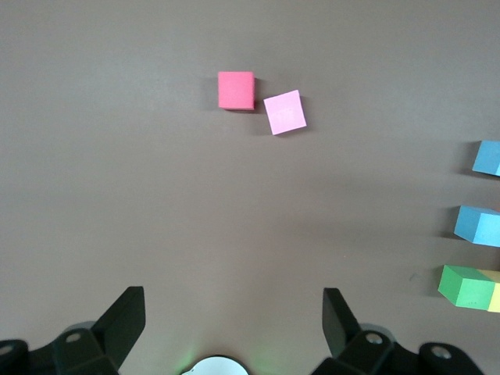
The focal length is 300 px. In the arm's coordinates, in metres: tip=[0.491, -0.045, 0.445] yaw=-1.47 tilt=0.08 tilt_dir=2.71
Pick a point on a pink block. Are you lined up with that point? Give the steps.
Pink block: pixel (237, 85)
Where the gripper would land: (257, 185)
Error right in the image ≈ -0.030 m
Error up in the image ≈ 0.183 m
Image right, in the arm's axes = (cos(yaw), sin(yaw)) = (cos(-1.47), sin(-1.47)) = (0.101, -0.995)
Image up, in the arm's axes = (-sin(yaw), cos(yaw)) = (0.995, 0.101)
Move = error right · image right + error up · image up = -0.030 · (0.101, -0.995) + 0.183 · (0.995, 0.101) = (0.179, 0.048) m
Goal = tip + move = (0.491, -0.045) + (0.179, 0.048) = (0.670, 0.003) m
Distance to move = √(0.179² + 0.048²) = 0.185 m
Lined up (within 0.02 m)? 0.185 ≥ 0.02, so no
